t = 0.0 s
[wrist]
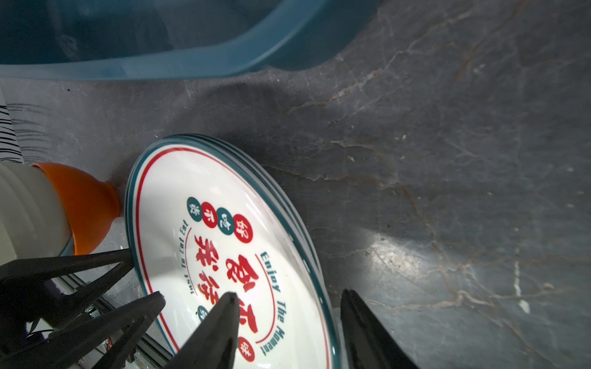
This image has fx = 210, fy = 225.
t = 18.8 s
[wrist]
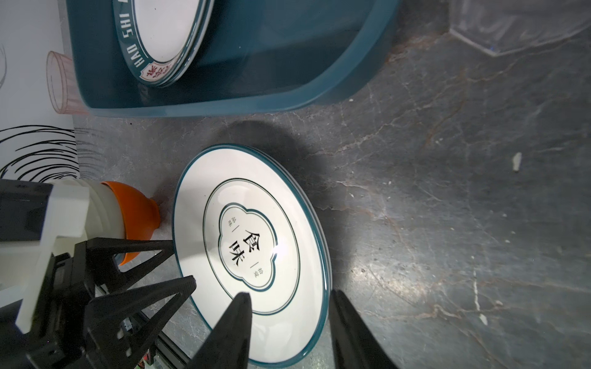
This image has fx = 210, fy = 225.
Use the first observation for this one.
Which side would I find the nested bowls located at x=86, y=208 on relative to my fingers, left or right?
Left.
